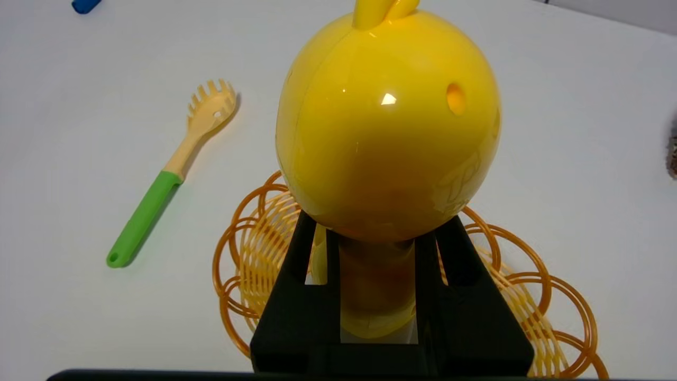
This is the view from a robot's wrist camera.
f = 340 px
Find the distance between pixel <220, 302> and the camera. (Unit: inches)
8.5 inches.

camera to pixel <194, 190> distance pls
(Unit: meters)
0.270 meters.

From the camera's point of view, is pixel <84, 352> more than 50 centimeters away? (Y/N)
N.

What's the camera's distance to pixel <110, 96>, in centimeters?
34.9 centimeters.

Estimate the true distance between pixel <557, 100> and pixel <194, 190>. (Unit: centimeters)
31.2 centimeters.

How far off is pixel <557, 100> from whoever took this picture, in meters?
0.293 meters.

